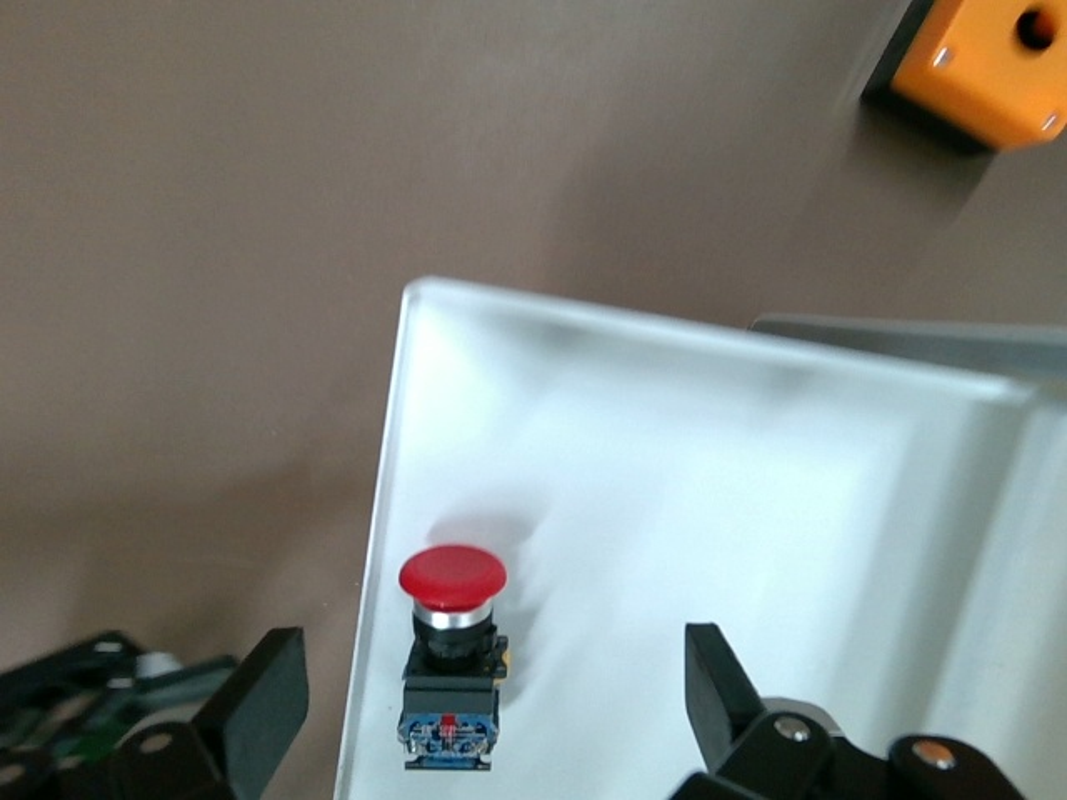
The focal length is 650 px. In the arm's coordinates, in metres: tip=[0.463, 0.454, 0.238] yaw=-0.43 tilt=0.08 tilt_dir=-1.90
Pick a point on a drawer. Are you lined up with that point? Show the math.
Drawer: pixel (699, 434)
Where the gripper would land: (505, 511)
Gap right in the image: about 0.076 m
Gap up in the image: about 0.029 m
Image right, in the arm's axes = (cos(yaw), sin(yaw)) = (cos(-0.43), sin(-0.43)) = (0.909, -0.417)
Image up, in the arm's axes = (-sin(yaw), cos(yaw)) = (0.417, 0.909)
Move = gap right * image right + gap up * image up = 0.076 * (0.909, -0.417) + 0.029 * (0.417, 0.909) = (0.081, -0.005) m
Goal = tip + move = (0.463, 0.454) + (0.081, -0.005) = (0.544, 0.449) m
Length of the move = sqrt(0.081^2 + (-0.005)^2) = 0.081 m
Lined up (within 0.02 m)? 0.081 >= 0.02, so no
